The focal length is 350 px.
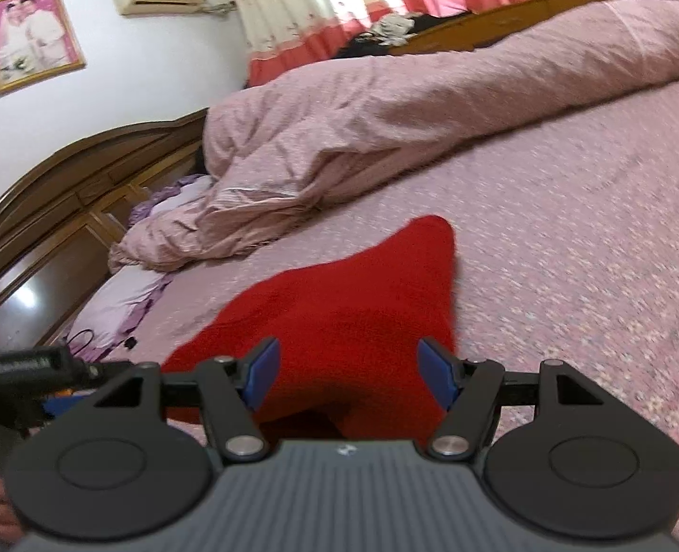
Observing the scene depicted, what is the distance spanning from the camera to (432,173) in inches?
23.89

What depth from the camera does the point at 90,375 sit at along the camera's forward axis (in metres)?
0.163

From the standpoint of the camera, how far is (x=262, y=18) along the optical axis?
84.99 inches

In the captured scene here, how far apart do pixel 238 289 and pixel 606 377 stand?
22.40 inches

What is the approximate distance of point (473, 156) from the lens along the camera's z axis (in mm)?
580

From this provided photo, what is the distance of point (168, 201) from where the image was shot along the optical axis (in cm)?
139.0

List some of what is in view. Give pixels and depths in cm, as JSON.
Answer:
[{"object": "wooden headboard", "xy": [59, 213], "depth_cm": 108.8}]

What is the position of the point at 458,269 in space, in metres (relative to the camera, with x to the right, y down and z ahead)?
(0.126, -0.007, 0.357)

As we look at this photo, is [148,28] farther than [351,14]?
No

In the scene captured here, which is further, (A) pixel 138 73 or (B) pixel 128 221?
(A) pixel 138 73

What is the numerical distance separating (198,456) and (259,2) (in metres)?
3.026

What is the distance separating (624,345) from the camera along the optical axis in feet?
0.595

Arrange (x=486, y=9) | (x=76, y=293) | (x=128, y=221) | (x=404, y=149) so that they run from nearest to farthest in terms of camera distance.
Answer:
(x=404, y=149)
(x=76, y=293)
(x=128, y=221)
(x=486, y=9)

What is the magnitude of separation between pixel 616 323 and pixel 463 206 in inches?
11.75

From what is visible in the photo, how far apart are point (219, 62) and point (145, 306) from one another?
7.435 ft

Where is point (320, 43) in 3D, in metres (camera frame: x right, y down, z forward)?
(-0.154, -1.701, 2.192)

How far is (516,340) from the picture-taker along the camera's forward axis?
24.5 centimetres

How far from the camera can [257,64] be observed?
7.559 feet
